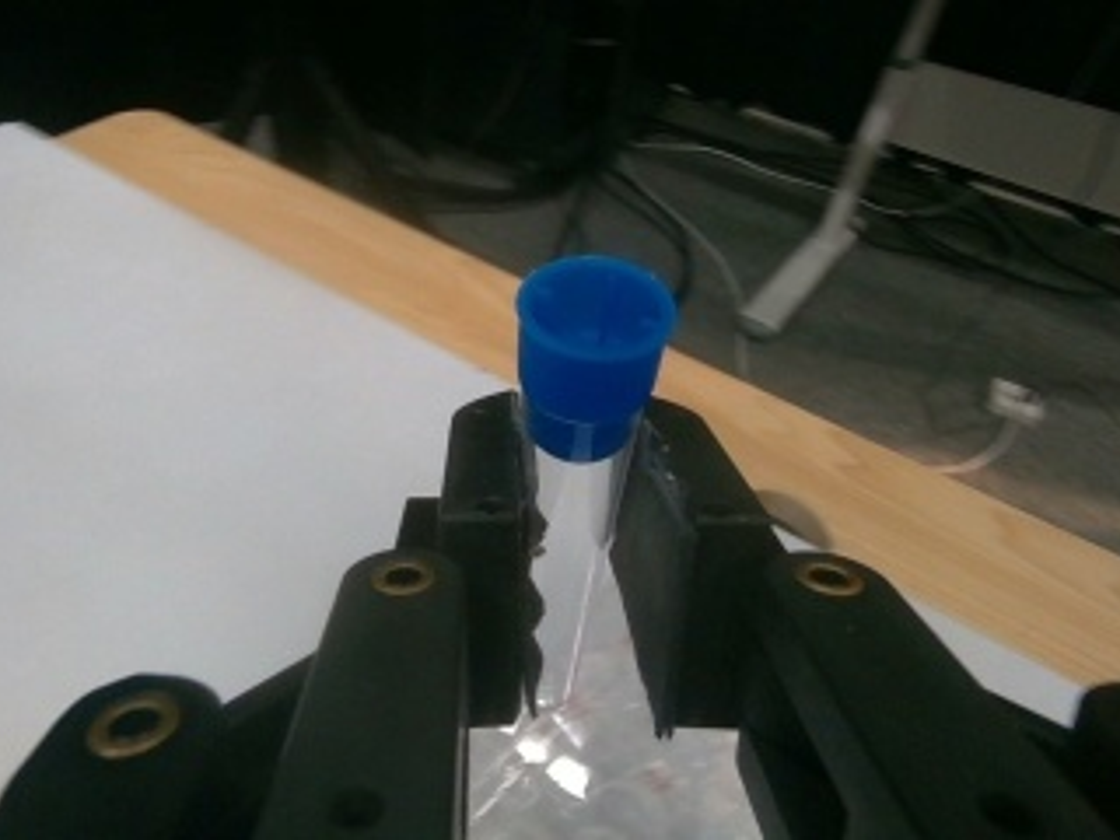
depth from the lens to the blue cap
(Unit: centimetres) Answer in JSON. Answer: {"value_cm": 6.6}
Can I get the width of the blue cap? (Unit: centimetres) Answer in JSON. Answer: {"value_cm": 1.2}
